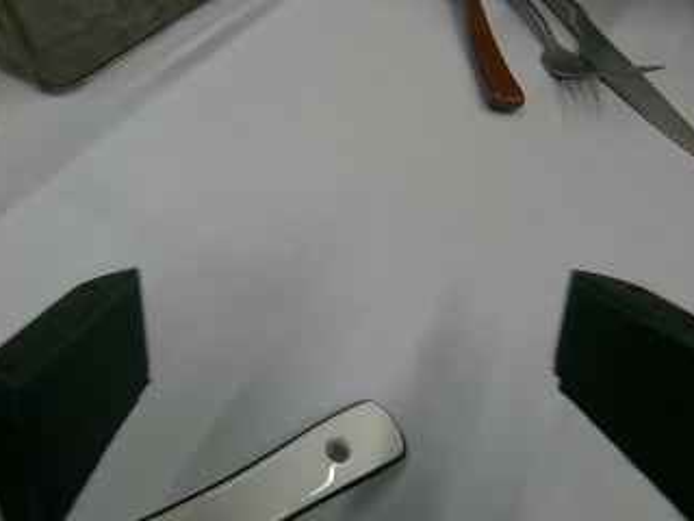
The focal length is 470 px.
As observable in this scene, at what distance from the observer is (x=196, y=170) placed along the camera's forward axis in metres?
0.17

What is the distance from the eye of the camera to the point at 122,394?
80mm

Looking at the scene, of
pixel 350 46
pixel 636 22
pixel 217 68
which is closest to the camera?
pixel 217 68

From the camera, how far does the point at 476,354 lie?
0.15 m

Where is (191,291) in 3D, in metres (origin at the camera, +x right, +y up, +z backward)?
(-0.048, -0.010, -0.143)

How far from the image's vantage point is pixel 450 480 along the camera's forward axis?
0.405ft

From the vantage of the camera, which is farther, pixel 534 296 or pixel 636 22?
pixel 636 22

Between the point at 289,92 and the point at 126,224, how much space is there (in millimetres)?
96

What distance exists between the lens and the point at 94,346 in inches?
2.79

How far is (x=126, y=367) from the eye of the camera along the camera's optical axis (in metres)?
0.08

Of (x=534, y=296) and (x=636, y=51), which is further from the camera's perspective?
(x=636, y=51)

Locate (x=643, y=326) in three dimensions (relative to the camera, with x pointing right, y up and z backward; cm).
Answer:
(4.3, -1.0, -7.3)

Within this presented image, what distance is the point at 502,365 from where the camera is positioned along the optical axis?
0.476 ft

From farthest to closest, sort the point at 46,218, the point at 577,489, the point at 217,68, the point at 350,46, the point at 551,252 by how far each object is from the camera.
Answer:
the point at 350,46, the point at 217,68, the point at 551,252, the point at 46,218, the point at 577,489

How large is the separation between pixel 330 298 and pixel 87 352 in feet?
0.29

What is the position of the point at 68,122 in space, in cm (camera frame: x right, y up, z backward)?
(-11.1, 5.5, -17.8)

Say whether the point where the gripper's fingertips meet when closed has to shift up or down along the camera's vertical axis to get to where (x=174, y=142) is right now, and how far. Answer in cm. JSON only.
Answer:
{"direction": "up", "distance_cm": 5.4}

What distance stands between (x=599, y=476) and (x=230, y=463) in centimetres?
9.8

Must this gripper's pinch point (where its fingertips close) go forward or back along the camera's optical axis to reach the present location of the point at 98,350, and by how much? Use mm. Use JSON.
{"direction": "back", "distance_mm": 42}

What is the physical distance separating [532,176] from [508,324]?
7.3cm

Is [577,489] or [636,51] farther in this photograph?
[636,51]

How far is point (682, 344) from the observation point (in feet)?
0.22

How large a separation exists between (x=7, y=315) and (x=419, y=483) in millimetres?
124

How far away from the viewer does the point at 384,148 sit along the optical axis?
19.4 cm

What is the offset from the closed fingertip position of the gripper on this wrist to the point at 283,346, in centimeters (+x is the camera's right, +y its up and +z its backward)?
(-2.0, -1.8, -2.4)

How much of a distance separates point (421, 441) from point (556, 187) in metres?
0.12

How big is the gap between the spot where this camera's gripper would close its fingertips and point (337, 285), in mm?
39
